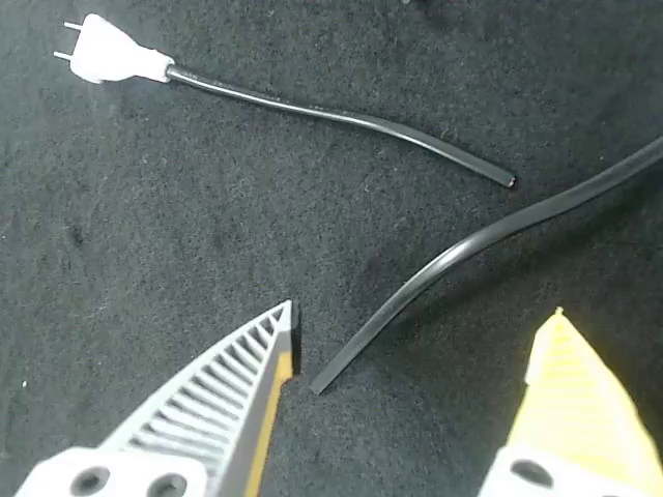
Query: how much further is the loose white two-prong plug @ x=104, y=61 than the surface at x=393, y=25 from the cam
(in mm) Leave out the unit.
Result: 26
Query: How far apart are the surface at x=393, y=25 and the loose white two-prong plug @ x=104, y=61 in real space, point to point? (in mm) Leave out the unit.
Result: 109
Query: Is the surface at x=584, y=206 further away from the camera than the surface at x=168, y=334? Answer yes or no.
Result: no
